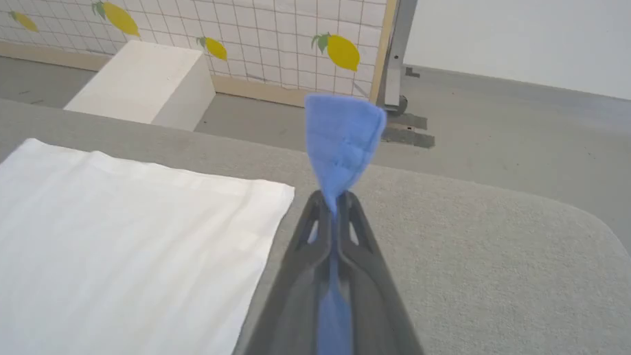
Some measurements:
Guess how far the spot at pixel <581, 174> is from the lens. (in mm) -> around 850 mm
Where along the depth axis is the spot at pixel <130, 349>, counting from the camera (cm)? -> around 28.3 cm
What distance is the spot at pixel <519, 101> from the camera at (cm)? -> around 100.7 cm
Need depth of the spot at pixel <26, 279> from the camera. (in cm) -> around 31.6 cm
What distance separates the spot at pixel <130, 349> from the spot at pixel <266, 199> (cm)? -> around 17.9 cm
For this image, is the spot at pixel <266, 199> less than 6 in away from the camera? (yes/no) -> no
